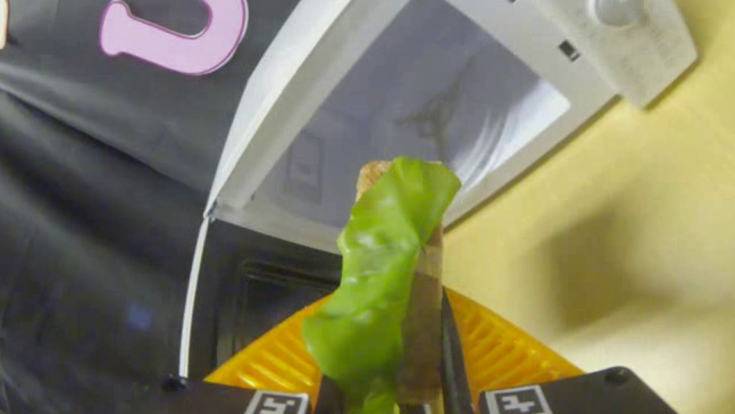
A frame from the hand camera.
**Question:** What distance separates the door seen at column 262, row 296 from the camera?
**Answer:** 31.0 cm

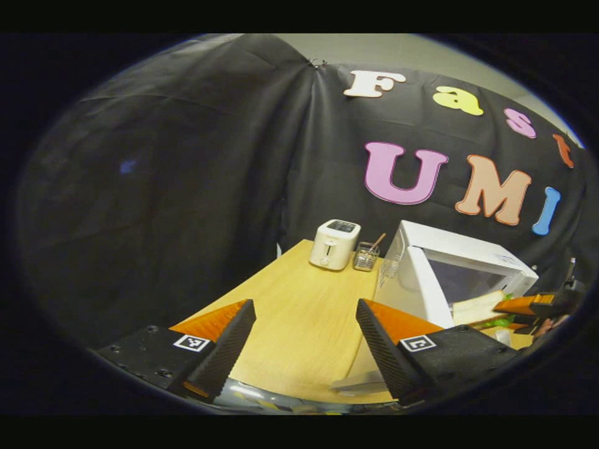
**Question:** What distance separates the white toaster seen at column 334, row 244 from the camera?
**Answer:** 60.7 cm

